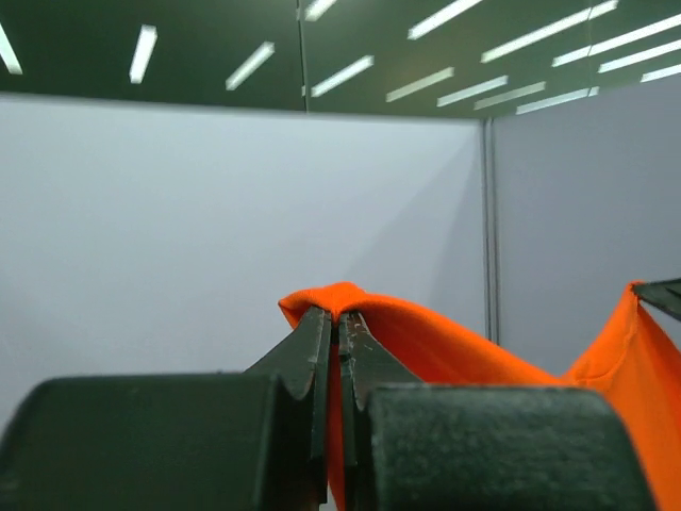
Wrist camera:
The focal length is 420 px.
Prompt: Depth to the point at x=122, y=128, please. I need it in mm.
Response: 672 mm

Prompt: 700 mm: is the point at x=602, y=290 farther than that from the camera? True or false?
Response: true

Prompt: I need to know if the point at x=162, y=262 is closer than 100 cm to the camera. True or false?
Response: true

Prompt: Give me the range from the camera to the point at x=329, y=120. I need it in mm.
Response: 863 mm

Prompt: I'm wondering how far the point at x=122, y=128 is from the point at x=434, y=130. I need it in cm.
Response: 68.3 cm

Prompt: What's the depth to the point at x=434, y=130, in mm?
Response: 1010 mm

